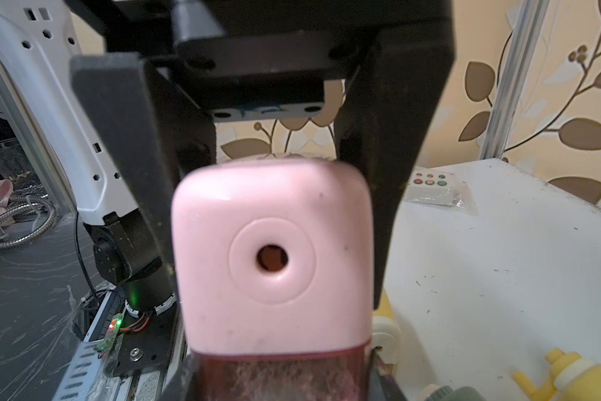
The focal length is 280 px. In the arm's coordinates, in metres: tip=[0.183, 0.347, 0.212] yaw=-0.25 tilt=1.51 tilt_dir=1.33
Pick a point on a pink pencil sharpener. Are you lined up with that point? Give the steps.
Pink pencil sharpener: at (274, 233)
Where the gripper would land if lowered straight down: (284, 375)
Error right in the picture ≈ 0.002 m
Error up in the picture ≈ 0.000 m
Picture right, in the arm's axes = (cos(yaw), sin(yaw)) = (cos(-0.25), sin(-0.25)) = (0.969, -0.247)
Picture up, in the arm's axes = (-sin(yaw), cos(yaw)) = (0.247, 0.969)
Move = error right × picture right + error up × picture up = 0.002 × (0.969, -0.247) + 0.000 × (0.247, 0.969) = (0.002, 0.000) m
Target = tip + move = (0.183, 0.347) + (0.002, 0.000) = (0.185, 0.347) m
Length of the move = √(0.002² + 0.000²) = 0.002 m
Lined up (within 0.02 m)? 0.002 < 0.02, so yes
